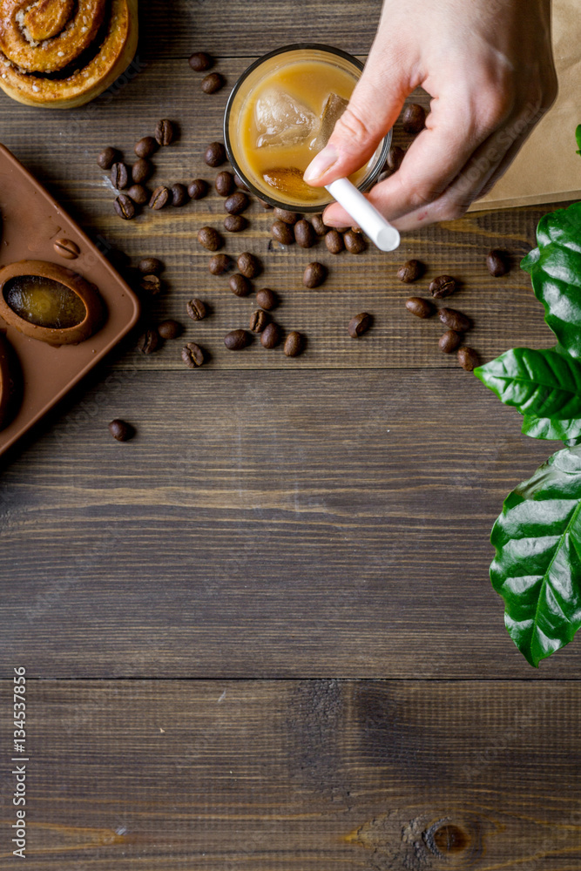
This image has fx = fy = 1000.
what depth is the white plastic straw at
40.2 cm
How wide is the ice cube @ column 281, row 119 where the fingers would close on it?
2.9 cm
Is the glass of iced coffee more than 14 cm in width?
No
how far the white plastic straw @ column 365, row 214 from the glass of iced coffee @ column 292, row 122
10.4 cm
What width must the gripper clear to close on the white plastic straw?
1.0 cm
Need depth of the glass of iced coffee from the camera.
47.9 cm
